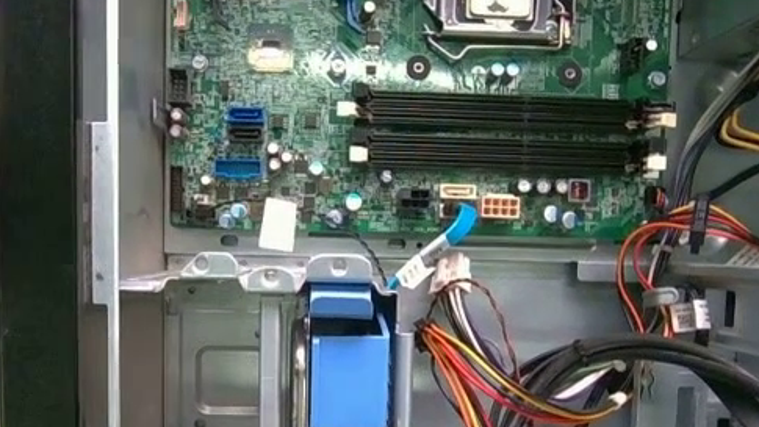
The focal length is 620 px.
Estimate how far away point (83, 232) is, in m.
0.150
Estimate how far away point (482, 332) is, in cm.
32.2
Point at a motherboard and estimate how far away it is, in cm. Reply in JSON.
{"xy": [384, 71], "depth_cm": 30.1}
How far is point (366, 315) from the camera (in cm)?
16.3
